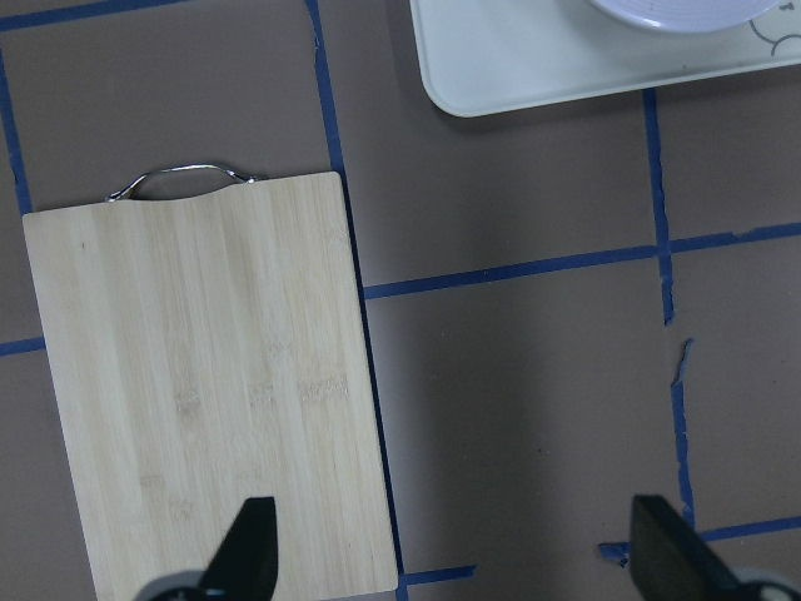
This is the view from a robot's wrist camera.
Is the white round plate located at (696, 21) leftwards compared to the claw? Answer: No.
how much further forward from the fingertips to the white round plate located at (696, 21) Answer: Around 11.2 inches.
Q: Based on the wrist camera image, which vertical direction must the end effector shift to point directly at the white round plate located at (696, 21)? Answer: Up.
